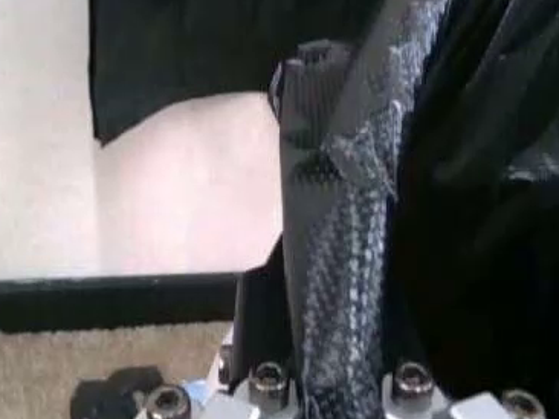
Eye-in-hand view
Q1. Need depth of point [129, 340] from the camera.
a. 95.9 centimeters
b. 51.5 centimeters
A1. b

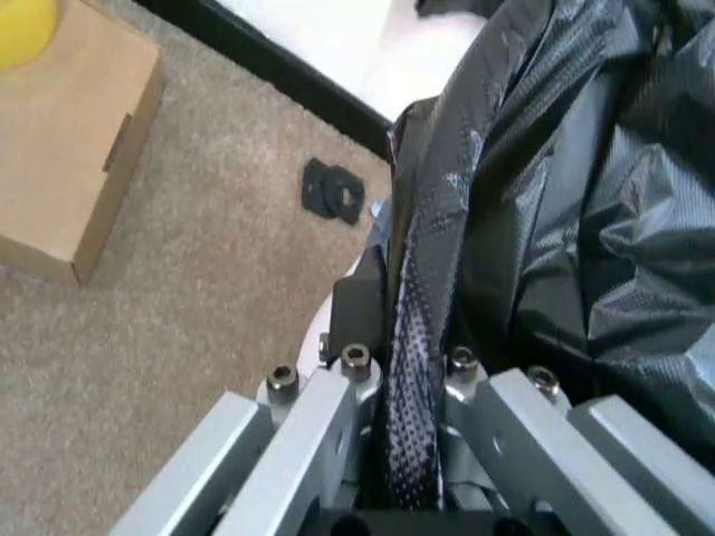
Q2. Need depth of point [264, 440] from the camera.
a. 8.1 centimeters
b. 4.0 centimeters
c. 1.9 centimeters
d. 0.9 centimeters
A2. a

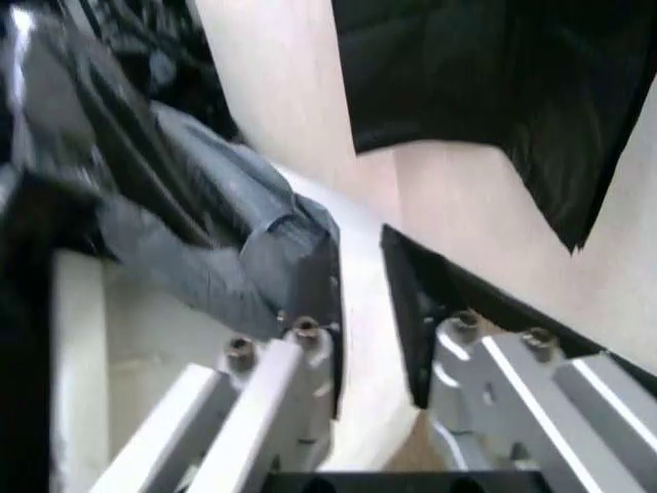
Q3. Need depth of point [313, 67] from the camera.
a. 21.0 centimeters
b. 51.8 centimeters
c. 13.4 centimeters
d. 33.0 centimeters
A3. b

